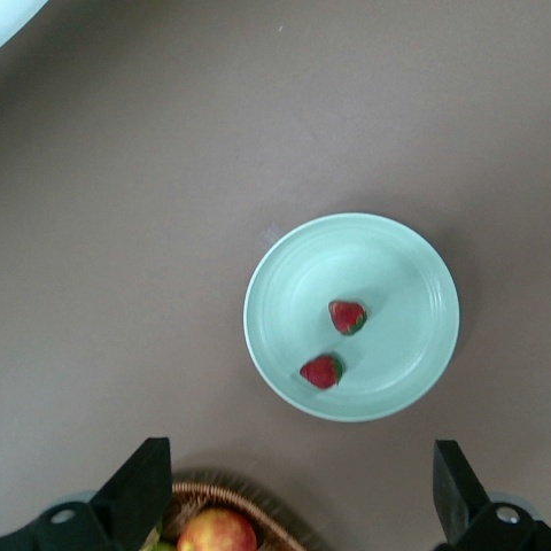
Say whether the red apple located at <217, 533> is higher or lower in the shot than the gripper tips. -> Lower
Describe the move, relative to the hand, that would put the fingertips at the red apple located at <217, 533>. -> Left by 9.8 cm / down by 19.8 cm / forward by 23.6 cm
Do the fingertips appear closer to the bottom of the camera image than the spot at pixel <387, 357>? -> Yes
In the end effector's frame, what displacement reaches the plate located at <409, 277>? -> Right by 8.2 cm / up by 4.3 cm / forward by 25.7 cm
